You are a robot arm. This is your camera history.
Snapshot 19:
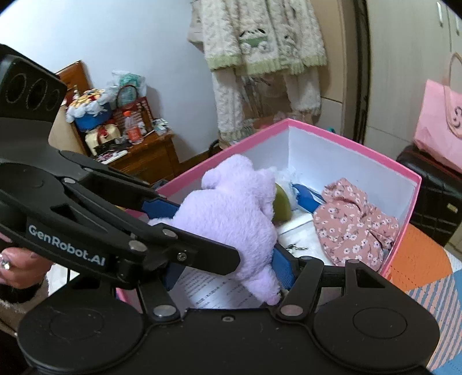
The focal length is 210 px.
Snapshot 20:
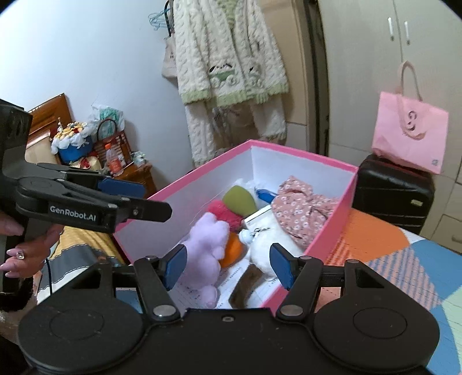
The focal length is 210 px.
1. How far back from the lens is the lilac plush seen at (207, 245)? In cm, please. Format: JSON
{"estimate_cm": 26.3}
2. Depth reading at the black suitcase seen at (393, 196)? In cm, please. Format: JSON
{"estimate_cm": 64.4}
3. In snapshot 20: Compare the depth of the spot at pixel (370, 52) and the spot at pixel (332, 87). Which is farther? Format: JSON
{"estimate": "spot at pixel (332, 87)"}
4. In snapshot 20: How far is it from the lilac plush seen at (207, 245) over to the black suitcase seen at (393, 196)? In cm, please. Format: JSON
{"estimate_cm": 75.9}
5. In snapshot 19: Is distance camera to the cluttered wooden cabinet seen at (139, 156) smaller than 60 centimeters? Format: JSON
{"estimate": false}
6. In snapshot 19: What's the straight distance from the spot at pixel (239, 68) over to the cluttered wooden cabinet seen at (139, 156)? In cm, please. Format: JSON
{"estimate_cm": 60.9}
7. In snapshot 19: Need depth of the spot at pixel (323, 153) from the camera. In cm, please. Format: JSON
{"estimate_cm": 27.3}
